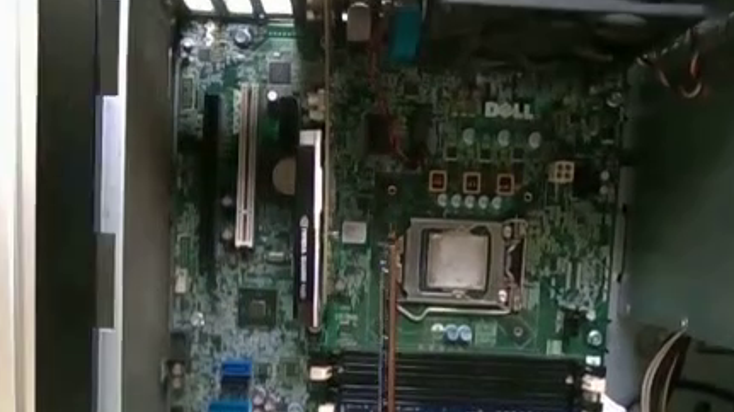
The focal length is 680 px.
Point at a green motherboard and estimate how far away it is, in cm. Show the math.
Position in the image: (479, 171)
Endpoints: (175, 237), (612, 256)
Size in pixels = √((612 − 175)² + (256 − 237)²) = 437 px
Physical size ≈ 24.4 cm
Depth = focal length × physical size ÷ size in pixels = 680 × 24.4 ÷ 437 = 38.0 cm
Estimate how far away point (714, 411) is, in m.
0.393
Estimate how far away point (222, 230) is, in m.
0.370
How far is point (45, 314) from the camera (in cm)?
22.2
